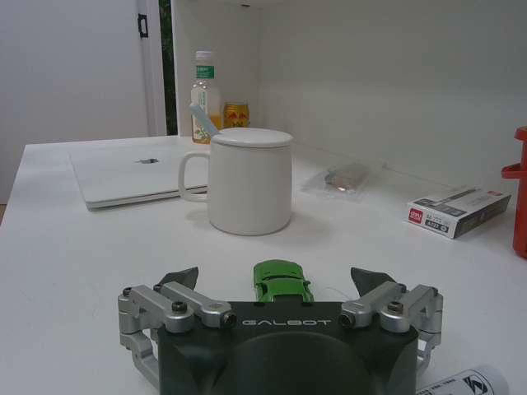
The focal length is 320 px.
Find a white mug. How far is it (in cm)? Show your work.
Location: (248, 197)
Opposite edges: (178, 180), (290, 182)
Size in the image = √((290 − 178)² + (182 − 180)²) = 112 px
Actual size ≈ 11.7 cm
Distance = focal length × actual size / size in the image = 320 × 11.7 / 112 = 33.4 cm
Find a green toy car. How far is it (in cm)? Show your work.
Location: (278, 279)
Opposite edges: (254, 280), (305, 280)
Size in the image = 305 − 254 = 51 px
Actual size ≈ 3.6 cm
Distance = focal length × actual size / size in the image = 320 × 3.6 / 51 = 22.6 cm
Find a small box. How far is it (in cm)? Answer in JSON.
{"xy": [450, 213], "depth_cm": 33.9}
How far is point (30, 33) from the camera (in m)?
1.751
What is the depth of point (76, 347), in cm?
18.5
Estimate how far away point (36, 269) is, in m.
0.258
